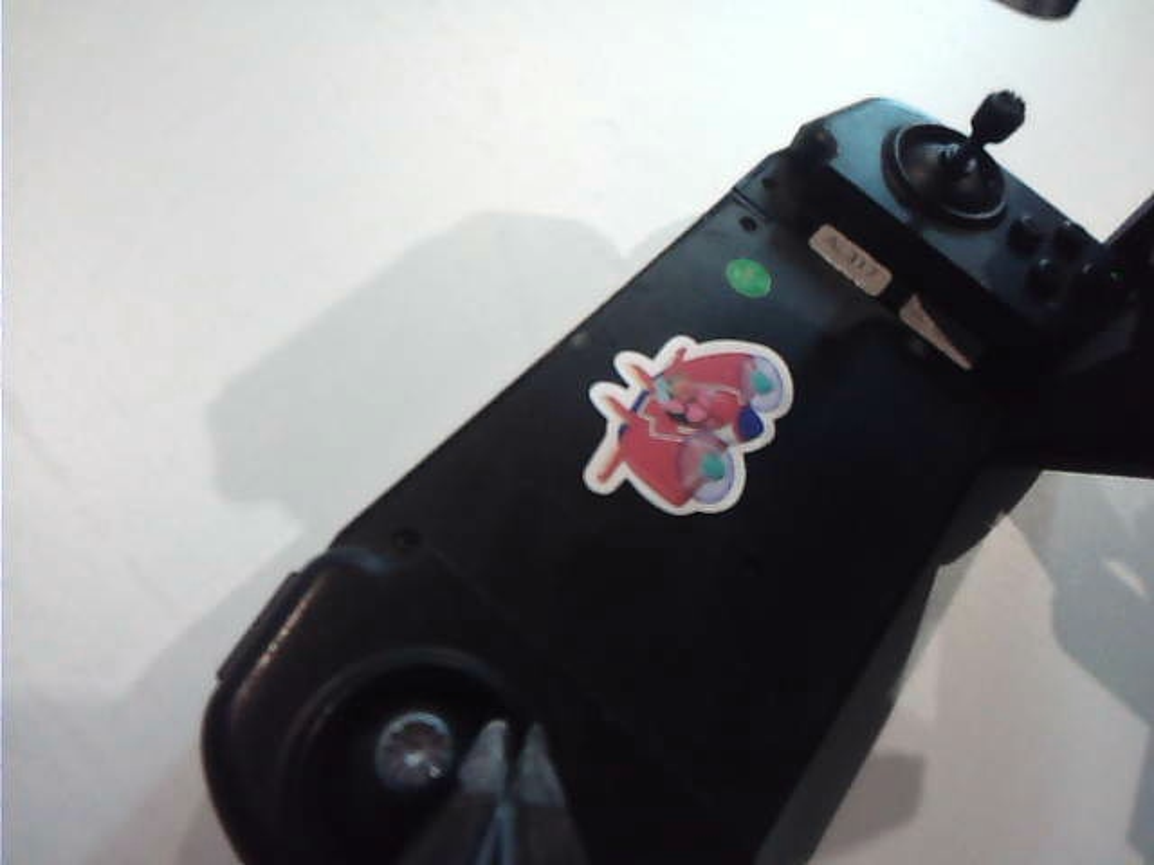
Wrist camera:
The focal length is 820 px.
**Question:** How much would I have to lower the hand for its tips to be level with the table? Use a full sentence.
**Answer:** The tool tip's height over the table is 0.054 m.

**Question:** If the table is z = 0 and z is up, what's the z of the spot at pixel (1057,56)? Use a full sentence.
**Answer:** Measured up from the table, the spot at pixel (1057,56) is at 0.000 m.

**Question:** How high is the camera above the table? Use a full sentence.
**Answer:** The camera is 0.153 m above the table.

